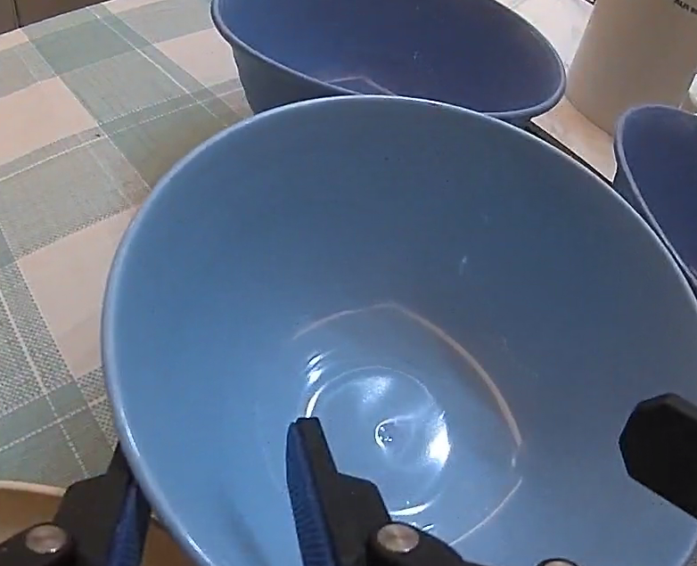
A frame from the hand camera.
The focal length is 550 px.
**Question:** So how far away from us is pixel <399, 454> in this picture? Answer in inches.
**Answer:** 7.1

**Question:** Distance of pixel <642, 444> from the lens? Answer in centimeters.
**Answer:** 9.5

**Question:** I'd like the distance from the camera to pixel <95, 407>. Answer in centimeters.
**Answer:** 18.1

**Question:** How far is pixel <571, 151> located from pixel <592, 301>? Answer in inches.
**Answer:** 15.5

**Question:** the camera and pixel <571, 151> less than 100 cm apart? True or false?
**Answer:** True

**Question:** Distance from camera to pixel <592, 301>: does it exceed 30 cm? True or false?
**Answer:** False

